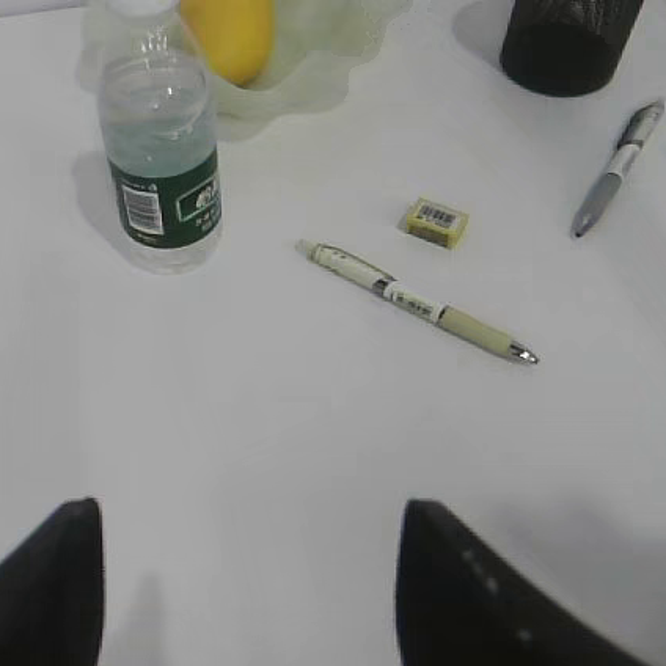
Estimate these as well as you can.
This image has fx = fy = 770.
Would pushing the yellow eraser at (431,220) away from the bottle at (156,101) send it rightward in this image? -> Yes
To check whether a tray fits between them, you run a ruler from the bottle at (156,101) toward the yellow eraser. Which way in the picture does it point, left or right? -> Right
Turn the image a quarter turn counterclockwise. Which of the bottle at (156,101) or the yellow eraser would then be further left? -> The bottle
